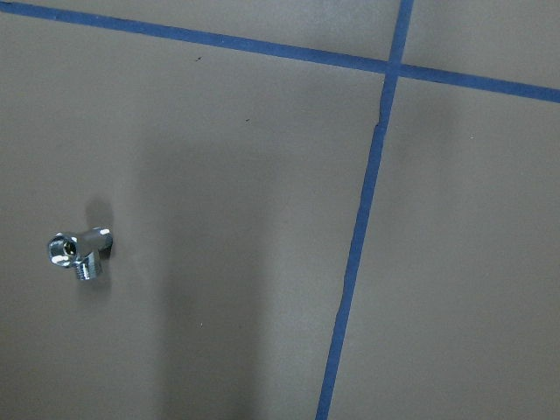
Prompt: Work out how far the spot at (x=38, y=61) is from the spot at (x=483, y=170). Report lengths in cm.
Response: 38.7 cm

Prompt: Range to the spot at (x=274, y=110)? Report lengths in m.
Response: 0.337 m

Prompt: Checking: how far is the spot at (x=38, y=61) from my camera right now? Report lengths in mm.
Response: 348 mm

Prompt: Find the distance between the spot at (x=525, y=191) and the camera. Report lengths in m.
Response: 0.329 m

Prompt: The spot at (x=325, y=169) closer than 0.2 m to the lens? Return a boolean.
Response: false

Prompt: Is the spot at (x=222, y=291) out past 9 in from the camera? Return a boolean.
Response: true

